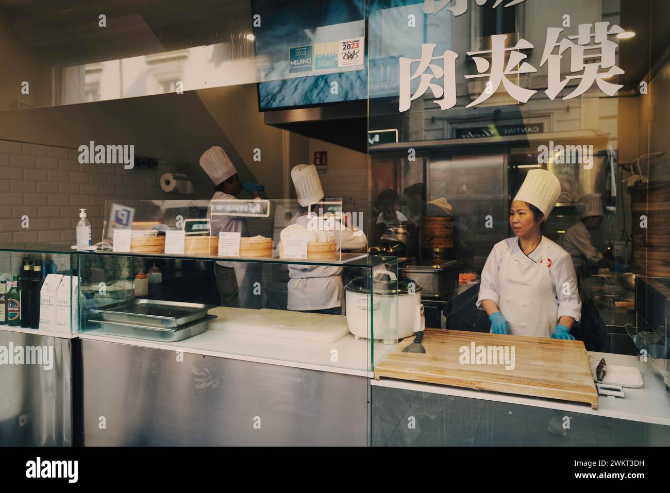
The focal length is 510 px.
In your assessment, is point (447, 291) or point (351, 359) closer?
point (351, 359)

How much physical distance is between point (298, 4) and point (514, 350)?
2164 mm

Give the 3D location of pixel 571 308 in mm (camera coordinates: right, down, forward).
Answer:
(1156, 305, 2480)

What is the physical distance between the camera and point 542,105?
2.49 meters

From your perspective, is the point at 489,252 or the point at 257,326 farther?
the point at 489,252

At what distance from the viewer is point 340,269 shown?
6.86 ft

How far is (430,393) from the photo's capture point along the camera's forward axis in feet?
4.89

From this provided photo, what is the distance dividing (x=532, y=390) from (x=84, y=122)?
11.7ft

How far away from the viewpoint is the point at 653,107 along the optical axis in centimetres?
233

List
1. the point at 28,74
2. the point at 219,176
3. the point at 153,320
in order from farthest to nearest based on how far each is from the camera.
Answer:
the point at 219,176 → the point at 28,74 → the point at 153,320

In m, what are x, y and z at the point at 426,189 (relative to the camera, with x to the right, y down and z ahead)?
(0.51, -0.32, 2.83)

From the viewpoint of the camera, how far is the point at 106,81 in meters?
3.04

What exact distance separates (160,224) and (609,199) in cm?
207

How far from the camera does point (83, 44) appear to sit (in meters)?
3.05

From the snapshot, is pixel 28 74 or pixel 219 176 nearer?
pixel 28 74

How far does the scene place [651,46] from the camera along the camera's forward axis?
7.55 ft

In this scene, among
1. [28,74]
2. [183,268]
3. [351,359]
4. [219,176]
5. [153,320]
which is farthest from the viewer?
[219,176]

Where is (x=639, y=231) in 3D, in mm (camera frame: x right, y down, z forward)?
(1415, -72, 2357)

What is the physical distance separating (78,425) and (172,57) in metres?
1.97

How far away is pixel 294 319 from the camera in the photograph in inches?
81.7

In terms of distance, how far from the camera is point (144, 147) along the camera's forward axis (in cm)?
421

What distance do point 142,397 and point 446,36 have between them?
220cm

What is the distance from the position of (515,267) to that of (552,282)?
19 cm
